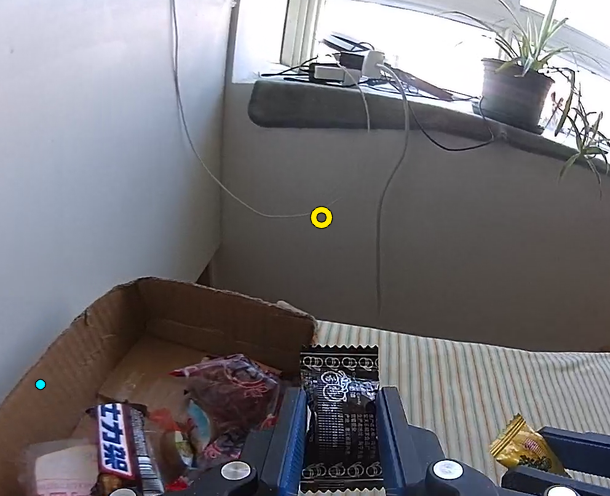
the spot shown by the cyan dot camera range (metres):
0.196
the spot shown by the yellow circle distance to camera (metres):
0.677
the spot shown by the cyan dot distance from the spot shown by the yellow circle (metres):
0.543
